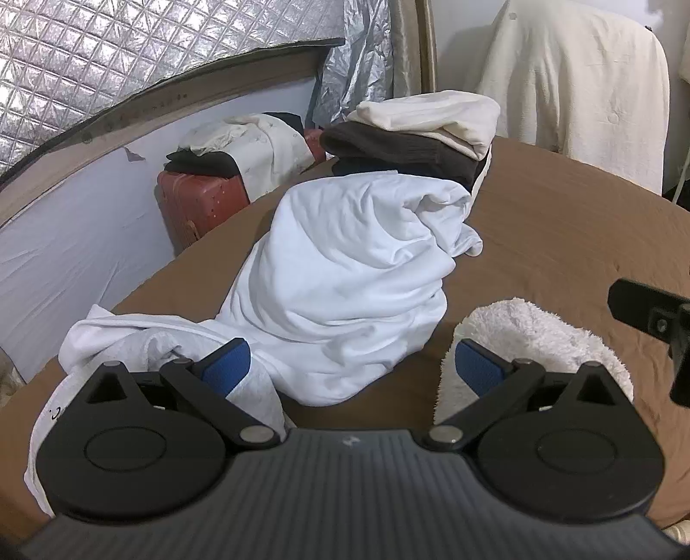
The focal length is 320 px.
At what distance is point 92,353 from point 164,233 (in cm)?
69.8

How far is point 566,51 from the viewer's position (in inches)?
28.25

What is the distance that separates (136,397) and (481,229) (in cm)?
50.4

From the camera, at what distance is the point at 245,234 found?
516 millimetres

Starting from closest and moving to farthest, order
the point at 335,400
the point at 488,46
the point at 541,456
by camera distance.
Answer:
the point at 541,456 → the point at 335,400 → the point at 488,46

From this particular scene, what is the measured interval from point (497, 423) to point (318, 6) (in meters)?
1.014

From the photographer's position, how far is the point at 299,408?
29.6 cm

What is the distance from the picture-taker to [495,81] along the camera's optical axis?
1069 mm

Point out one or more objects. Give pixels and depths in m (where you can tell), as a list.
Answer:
- cream cloth (574, 73): 0.738 m
- red suitcase (199, 207): 0.702 m
- brown table (561, 224): 0.480 m
- fluffy white towel (531, 340)
- crumpled white garment (345, 276)

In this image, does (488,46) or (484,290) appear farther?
(488,46)

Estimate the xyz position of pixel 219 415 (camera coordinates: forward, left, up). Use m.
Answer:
(0.070, 0.031, -0.034)

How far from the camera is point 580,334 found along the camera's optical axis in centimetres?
22.2

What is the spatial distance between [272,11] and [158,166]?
20.21 inches

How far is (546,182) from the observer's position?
592 mm

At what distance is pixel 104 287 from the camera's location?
2.411ft

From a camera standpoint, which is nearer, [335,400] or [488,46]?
[335,400]

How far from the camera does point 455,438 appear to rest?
6.0 cm

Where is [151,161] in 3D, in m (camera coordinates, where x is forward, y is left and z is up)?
(0.717, 0.531, 0.315)
